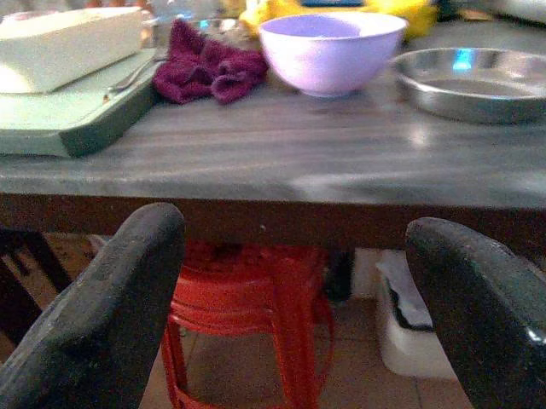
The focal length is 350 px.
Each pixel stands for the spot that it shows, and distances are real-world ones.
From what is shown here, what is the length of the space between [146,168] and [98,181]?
34mm

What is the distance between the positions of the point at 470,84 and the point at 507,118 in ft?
0.32

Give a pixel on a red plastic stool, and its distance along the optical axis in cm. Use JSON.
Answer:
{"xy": [248, 324], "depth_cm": 53.3}

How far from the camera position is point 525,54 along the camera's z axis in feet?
1.09

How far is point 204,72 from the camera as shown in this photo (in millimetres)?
370

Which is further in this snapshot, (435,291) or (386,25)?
(386,25)

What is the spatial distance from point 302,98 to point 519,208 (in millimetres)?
215

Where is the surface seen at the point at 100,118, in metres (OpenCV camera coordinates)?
(-0.143, -0.071, 0.279)

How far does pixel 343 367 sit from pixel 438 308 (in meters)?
0.88

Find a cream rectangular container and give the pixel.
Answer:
(69, 44)

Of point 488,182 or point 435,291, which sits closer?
point 435,291

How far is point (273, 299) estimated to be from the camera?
1.703ft

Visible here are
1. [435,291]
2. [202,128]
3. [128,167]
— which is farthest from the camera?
[202,128]

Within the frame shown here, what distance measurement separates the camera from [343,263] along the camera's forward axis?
0.93m

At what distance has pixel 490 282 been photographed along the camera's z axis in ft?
0.21

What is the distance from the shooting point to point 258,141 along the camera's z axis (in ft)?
0.91

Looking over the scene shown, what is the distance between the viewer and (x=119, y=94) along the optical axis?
327 millimetres

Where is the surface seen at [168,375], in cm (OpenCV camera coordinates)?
(-22.7, 36.5, 72.9)

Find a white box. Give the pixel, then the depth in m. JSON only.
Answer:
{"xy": [398, 329], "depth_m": 0.719}

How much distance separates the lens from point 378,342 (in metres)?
0.90
